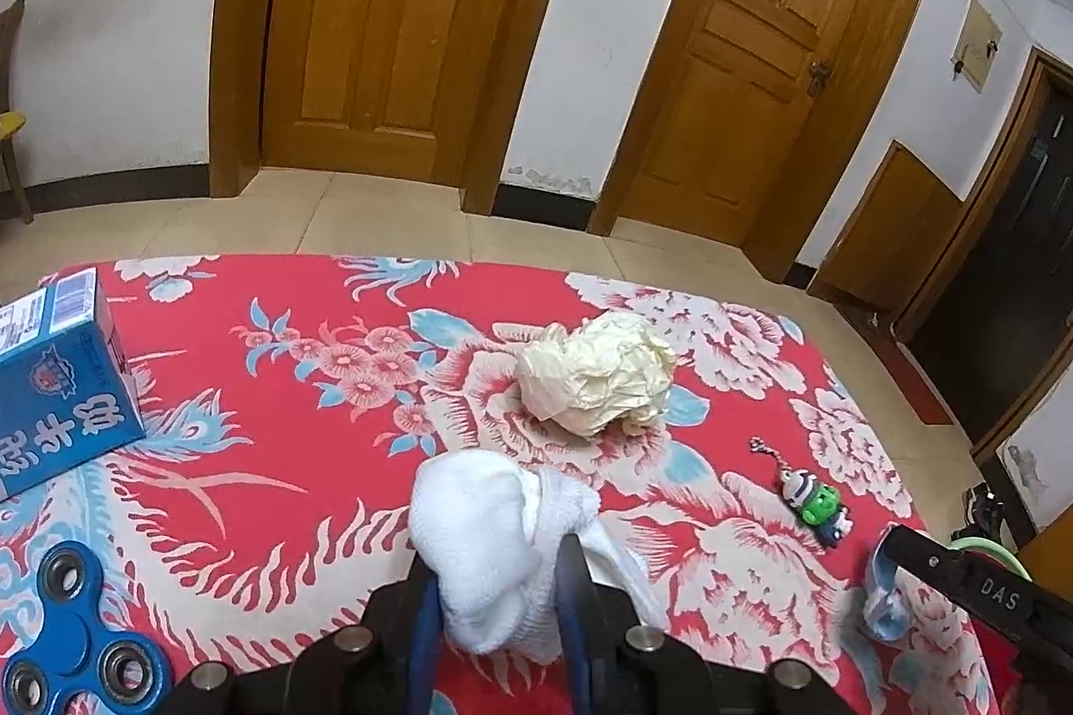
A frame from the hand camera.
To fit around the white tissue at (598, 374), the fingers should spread 43 millimetres.
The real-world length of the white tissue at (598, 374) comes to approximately 68 millimetres.
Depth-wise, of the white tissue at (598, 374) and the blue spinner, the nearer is the blue spinner.
